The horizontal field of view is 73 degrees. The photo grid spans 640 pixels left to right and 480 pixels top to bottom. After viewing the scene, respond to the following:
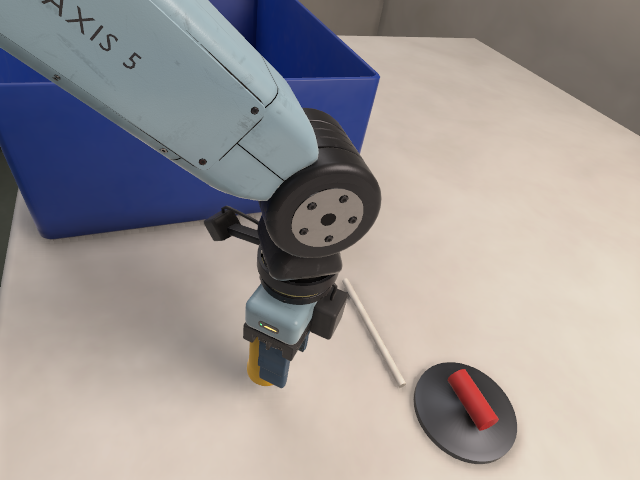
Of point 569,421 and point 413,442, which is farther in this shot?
point 569,421

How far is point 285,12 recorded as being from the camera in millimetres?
971

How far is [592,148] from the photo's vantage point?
1.132 metres

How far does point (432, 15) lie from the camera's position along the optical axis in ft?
8.024

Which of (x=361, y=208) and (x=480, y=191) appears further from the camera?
(x=480, y=191)

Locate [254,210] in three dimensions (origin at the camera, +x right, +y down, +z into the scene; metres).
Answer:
(-0.113, -0.051, 0.737)

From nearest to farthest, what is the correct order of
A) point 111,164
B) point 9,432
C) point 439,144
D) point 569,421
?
point 9,432, point 569,421, point 111,164, point 439,144

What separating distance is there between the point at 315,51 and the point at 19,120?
53.9 centimetres

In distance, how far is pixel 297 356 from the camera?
0.549m

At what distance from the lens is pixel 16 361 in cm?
49.4

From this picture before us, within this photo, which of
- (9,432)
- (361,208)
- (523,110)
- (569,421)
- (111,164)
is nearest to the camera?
(361,208)

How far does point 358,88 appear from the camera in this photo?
2.116 feet

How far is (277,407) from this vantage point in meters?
0.496

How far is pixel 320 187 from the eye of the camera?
26.0 centimetres

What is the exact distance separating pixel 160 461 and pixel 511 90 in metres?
1.402

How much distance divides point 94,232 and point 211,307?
0.229 m

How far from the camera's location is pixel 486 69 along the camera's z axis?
149.0 cm

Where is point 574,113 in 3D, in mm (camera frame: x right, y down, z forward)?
(770, -383, 1298)

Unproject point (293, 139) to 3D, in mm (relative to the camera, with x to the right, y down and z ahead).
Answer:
(-15, -56, 238)

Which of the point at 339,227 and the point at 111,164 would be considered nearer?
the point at 339,227

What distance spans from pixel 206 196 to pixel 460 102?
875 mm

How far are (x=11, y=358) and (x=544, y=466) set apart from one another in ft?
2.046

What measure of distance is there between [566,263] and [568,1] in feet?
4.795
